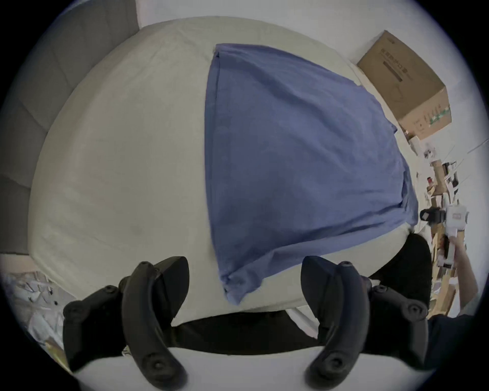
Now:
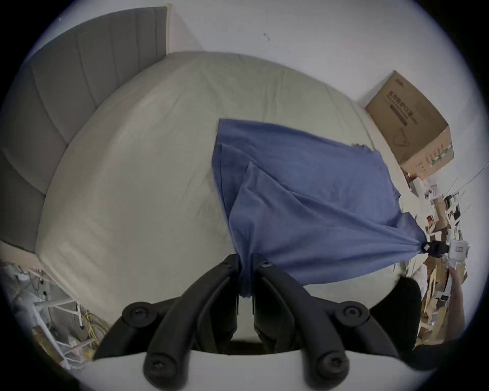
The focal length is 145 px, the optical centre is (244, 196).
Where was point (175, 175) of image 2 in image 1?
[155, 116]
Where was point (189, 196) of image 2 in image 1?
[172, 132]
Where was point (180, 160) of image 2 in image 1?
[160, 101]
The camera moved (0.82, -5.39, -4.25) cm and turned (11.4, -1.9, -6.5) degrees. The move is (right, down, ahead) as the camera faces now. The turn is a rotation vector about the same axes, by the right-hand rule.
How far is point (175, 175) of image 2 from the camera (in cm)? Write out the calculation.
Same point in image 1: (155, 116)
Lens distortion: too large to triangulate
Estimated depth ≈ 21.4 cm
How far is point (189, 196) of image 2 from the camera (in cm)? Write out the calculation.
Same point in image 1: (172, 132)
Lens distortion: too large to triangulate
Estimated depth ≈ 20.6 cm
